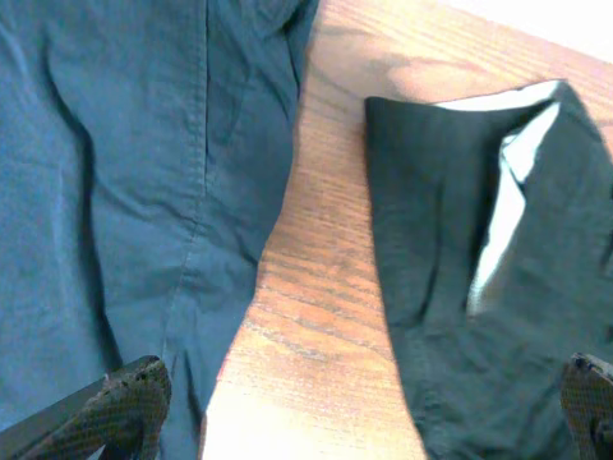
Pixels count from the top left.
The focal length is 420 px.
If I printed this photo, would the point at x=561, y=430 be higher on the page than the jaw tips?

No.

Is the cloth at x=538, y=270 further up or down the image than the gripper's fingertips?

Up.

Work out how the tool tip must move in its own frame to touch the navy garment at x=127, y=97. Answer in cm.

left by 14.3 / up by 3.5 / forward by 18.4

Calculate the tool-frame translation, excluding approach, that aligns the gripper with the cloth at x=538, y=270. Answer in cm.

right by 14.6 / down by 11.3

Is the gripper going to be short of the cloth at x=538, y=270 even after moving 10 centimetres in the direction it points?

Yes.

